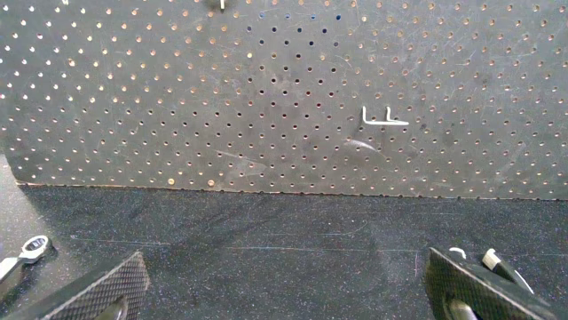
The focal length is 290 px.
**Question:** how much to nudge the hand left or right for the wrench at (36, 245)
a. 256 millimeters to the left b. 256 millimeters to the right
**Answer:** a. 256 millimeters to the left

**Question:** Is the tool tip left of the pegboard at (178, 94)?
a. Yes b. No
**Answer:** b. No

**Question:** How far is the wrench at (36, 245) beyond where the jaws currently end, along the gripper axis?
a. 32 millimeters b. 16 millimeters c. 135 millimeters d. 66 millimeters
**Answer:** c. 135 millimeters

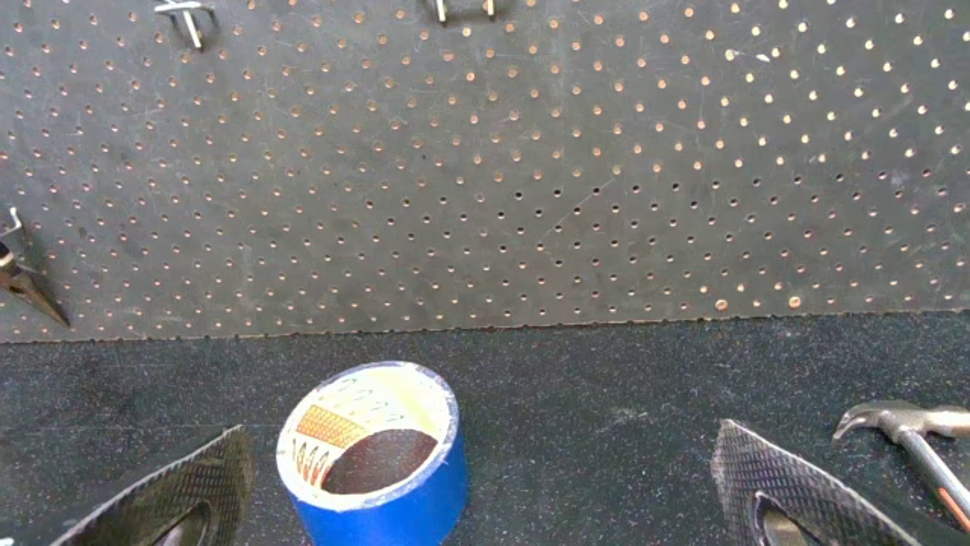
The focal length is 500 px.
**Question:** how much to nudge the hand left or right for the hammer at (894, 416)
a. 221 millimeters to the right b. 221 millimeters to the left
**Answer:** a. 221 millimeters to the right

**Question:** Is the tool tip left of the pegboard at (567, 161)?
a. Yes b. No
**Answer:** a. Yes

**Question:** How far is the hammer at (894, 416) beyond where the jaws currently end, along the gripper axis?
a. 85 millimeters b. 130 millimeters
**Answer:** b. 130 millimeters

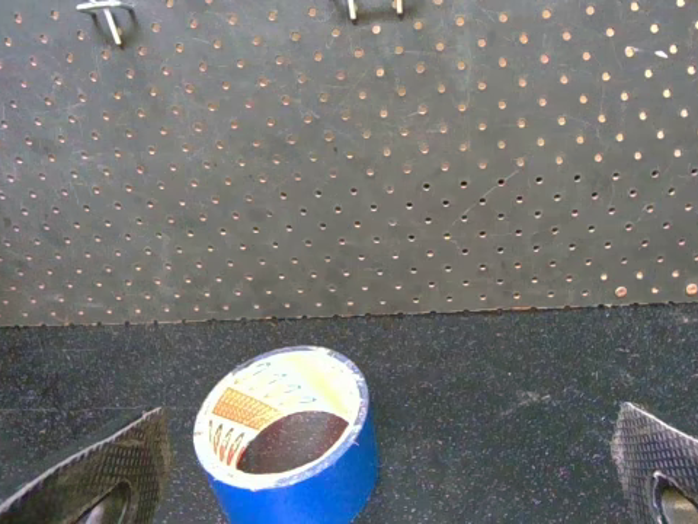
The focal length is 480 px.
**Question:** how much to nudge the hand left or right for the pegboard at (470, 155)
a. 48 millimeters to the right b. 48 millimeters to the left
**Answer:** a. 48 millimeters to the right

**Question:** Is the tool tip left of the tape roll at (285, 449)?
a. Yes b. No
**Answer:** b. No

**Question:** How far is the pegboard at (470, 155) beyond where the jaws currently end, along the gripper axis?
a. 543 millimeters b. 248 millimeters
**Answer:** b. 248 millimeters

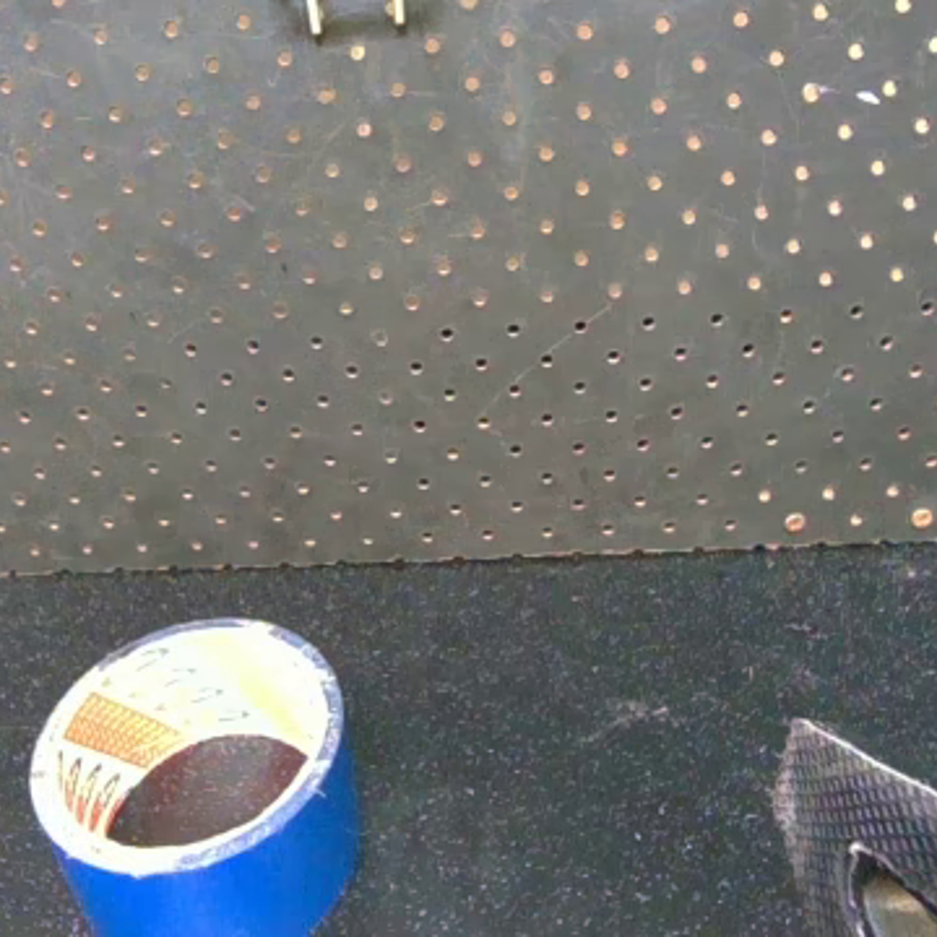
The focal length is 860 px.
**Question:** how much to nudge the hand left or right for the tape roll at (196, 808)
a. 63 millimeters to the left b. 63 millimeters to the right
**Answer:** a. 63 millimeters to the left

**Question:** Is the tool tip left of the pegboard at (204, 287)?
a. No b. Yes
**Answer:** a. No

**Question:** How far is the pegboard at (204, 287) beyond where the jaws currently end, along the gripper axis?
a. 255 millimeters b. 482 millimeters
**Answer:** a. 255 millimeters

